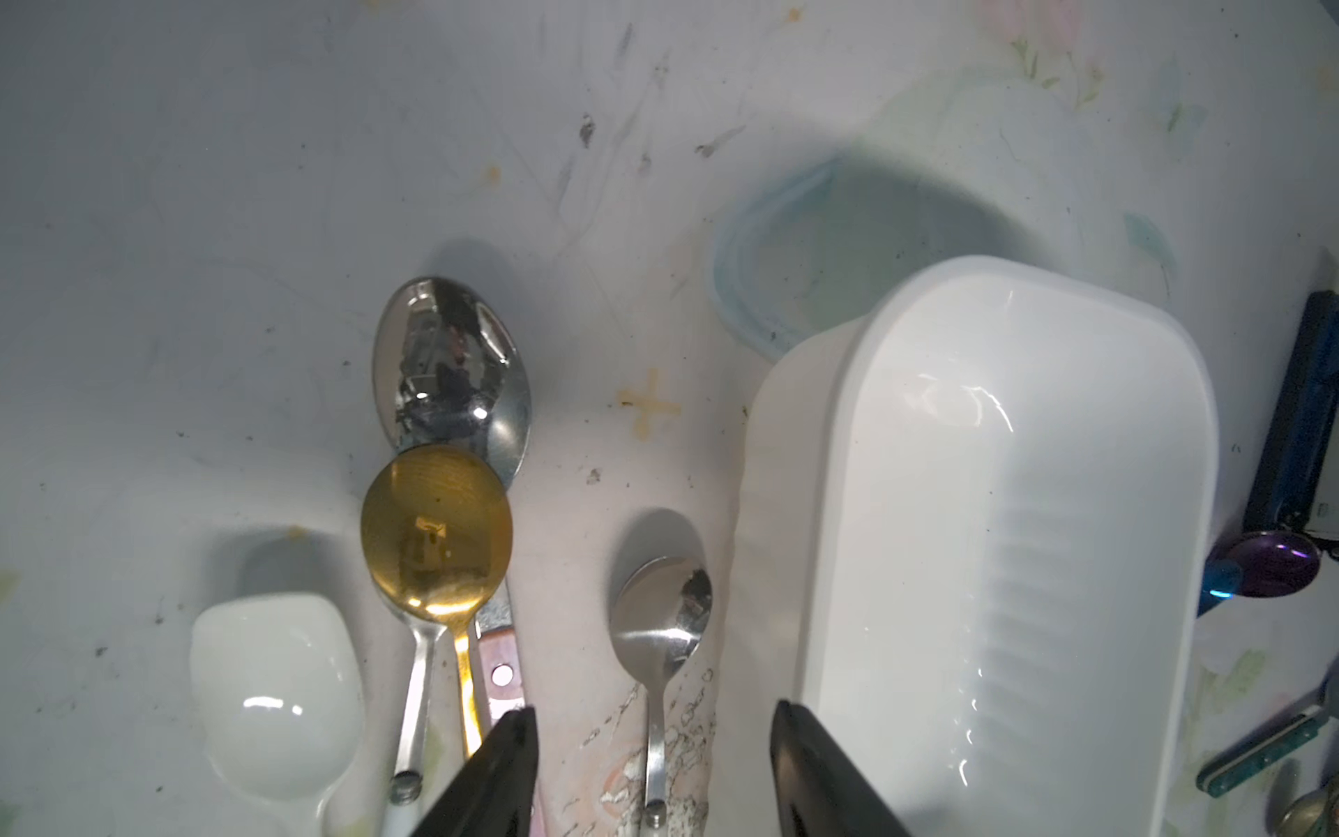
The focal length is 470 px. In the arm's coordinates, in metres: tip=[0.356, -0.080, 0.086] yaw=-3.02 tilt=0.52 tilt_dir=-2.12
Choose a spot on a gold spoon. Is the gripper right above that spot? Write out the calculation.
Gold spoon: pixel (434, 507)
Going straight down, the gripper lands at: (589, 579)
Gap right in the image ≈ -0.046 m
Gap up in the image ≈ 0.030 m
Image right, in the arm's axes = (cos(yaw), sin(yaw)) = (cos(-3.02), sin(-3.02)) = (-0.993, -0.121)
Image up, in the arm's axes = (-sin(yaw), cos(yaw)) = (0.121, -0.993)
Move = gap right × image right + gap up × image up = -0.046 × (-0.993, -0.121) + 0.030 × (0.121, -0.993) = (0.049, -0.024) m
Goal = tip + move = (0.356, -0.080) + (0.049, -0.024) = (0.405, -0.104) m
Distance to move = √(0.049² + (-0.024)²) = 0.055 m
Lined up (within 0.02 m)? 0.055 ≥ 0.02, so no
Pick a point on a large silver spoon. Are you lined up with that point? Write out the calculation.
Large silver spoon: pixel (448, 373)
Going straight down, the gripper lands at: (589, 579)
Gap right in the image ≈ -0.040 m
Gap up in the image ≈ 0.064 m
Image right, in the arm's axes = (cos(yaw), sin(yaw)) = (cos(-3.02), sin(-3.02)) = (-0.993, -0.121)
Image up, in the arm's axes = (-sin(yaw), cos(yaw)) = (0.121, -0.993)
Move = gap right × image right + gap up × image up = -0.040 × (-0.993, -0.121) + 0.064 × (0.121, -0.993) = (0.047, -0.059) m
Goal = tip + move = (0.356, -0.080) + (0.047, -0.059) = (0.403, -0.139) m
Distance to move = √(0.047² + (-0.059)²) = 0.075 m
Lined up (within 0.02 m)? 0.075 ≥ 0.02, so no
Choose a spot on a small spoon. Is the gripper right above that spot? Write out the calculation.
Small spoon: pixel (662, 605)
Going straight down, the gripper lands at: (589, 579)
Gap right in the image ≈ 0.019 m
Gap up in the image ≈ -0.003 m
Image right, in the arm's axes = (cos(yaw), sin(yaw)) = (cos(-3.02), sin(-3.02)) = (-0.993, -0.121)
Image up, in the arm's axes = (-sin(yaw), cos(yaw)) = (0.121, -0.993)
Move = gap right × image right + gap up × image up = 0.019 × (-0.993, -0.121) + (-0.003) × (0.121, -0.993) = (-0.019, 0.001) m
Goal = tip + move = (0.356, -0.080) + (-0.019, 0.001) = (0.337, -0.079) m
Distance to move = √((-0.019)² + 0.001²) = 0.019 m
Lined up (within 0.02 m)? 0.019 < 0.02, so yes
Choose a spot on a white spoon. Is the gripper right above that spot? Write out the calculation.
White spoon: pixel (276, 684)
Going straight down, the gripper lands at: (589, 579)
Gap right in the image ≈ -0.086 m
Gap up in the image ≈ -0.013 m
Image right, in the arm's axes = (cos(yaw), sin(yaw)) = (cos(-3.02), sin(-3.02)) = (-0.993, -0.121)
Image up, in the arm's axes = (-sin(yaw), cos(yaw)) = (0.121, -0.993)
Move = gap right × image right + gap up × image up = -0.086 × (-0.993, -0.121) + (-0.013) × (0.121, -0.993) = (0.084, 0.023) m
Goal = tip + move = (0.356, -0.080) + (0.084, 0.023) = (0.440, -0.057) m
Distance to move = √(0.084² + 0.023²) = 0.087 m
Lined up (within 0.02 m)? 0.087 ≥ 0.02, so no
